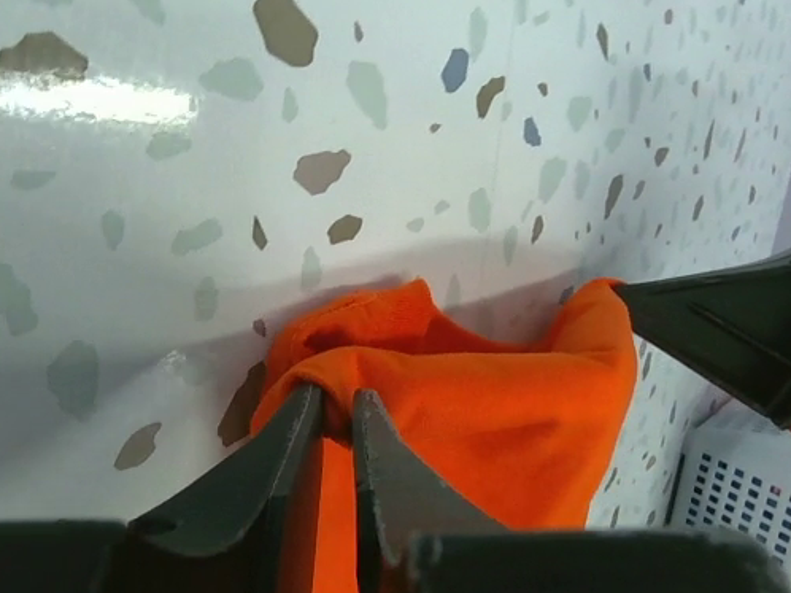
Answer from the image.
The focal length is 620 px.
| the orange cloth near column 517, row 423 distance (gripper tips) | 7.1 cm. |
